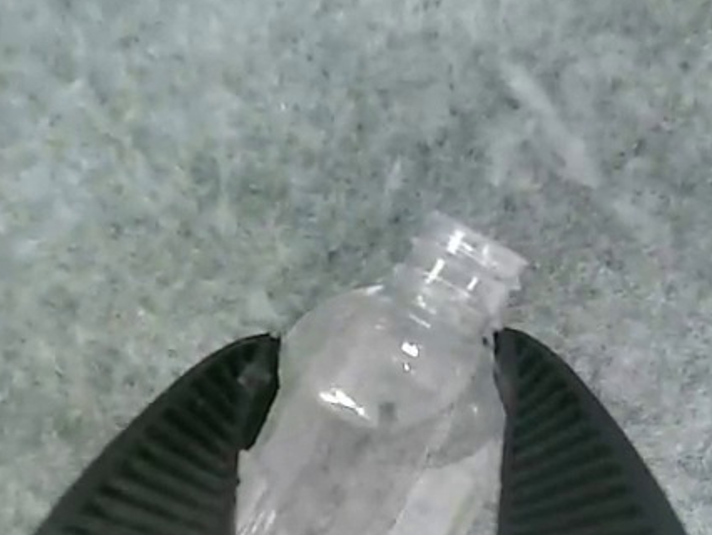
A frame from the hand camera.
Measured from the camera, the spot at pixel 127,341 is 13.6 centimeters away.
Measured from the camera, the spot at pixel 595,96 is 12.9 centimeters away.
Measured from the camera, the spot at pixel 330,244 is 13.3 centimeters away.
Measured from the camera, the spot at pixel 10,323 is 13.3 centimeters away.
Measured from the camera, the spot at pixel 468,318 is 13.6 centimeters away.
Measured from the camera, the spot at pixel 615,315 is 14.4 centimeters away.
